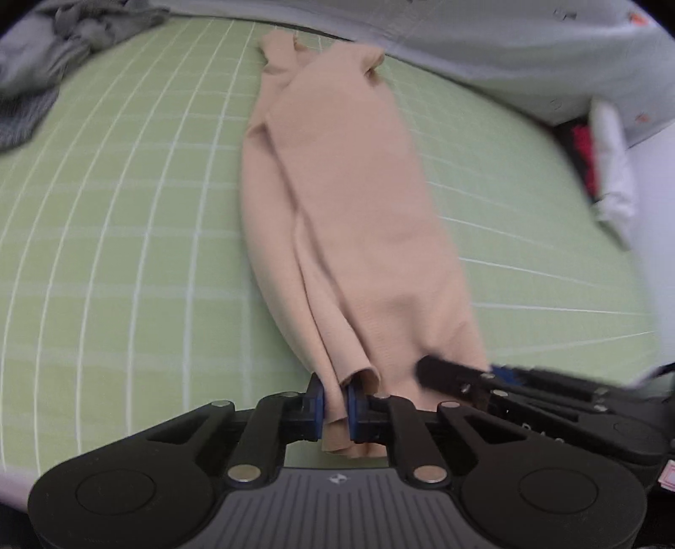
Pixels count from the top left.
1. Tell me the distance between the camera and pixel [365, 305].
A. 19.2 cm
B. 12.7 cm
C. 29.0 cm
D. 8.4 cm
A. 19.2 cm
2. Need depth of pixel [264, 61] from the camera.
A. 33.1 cm
B. 21.0 cm
A. 33.1 cm
3. Pixel [365, 305] to pixel [482, 211], how far?
A. 26.0 cm
B. 11.0 cm
C. 16.9 cm
D. 7.2 cm
A. 26.0 cm
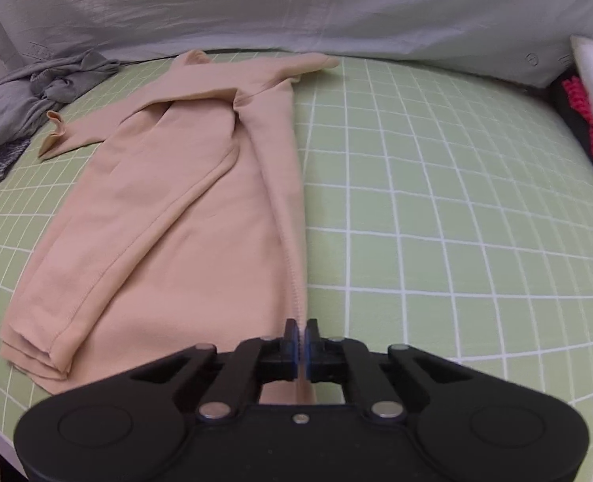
4. Tell me the distance between the camera and pixel [433, 99].
A. 35.8 cm
B. 57.0 cm
A. 35.8 cm
5. Need depth of pixel [61, 272] from the camera.
A. 11.1 cm
B. 15.8 cm
B. 15.8 cm
6. Pixel [498, 374] to pixel [298, 50], how far?
A. 25.1 cm
B. 54.2 cm
C. 117.2 cm
D. 253.2 cm
B. 54.2 cm
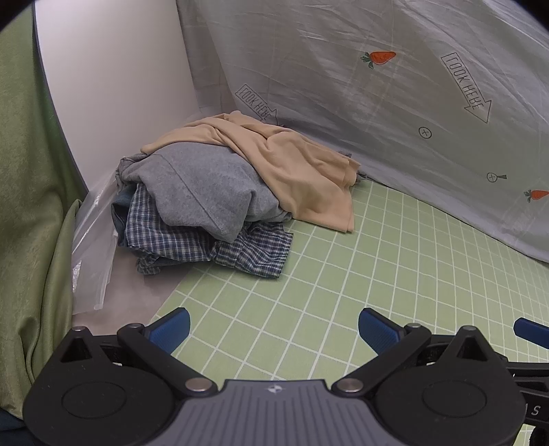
7. Tell me the distance between the camera and pixel [424, 270].
A. 37.3 cm
B. 62.7 cm
C. 13.2 cm
D. 22.2 cm
A. 37.3 cm
8. Need depth of pixel [424, 181] from the camera.
A. 49.9 cm
B. 26.0 cm
C. 95.9 cm
D. 13.5 cm
A. 49.9 cm
9. Pixel [418, 160] to pixel [131, 209], how far?
A. 31.3 cm
B. 17.3 cm
C. 56.7 cm
D. 102.6 cm
C. 56.7 cm
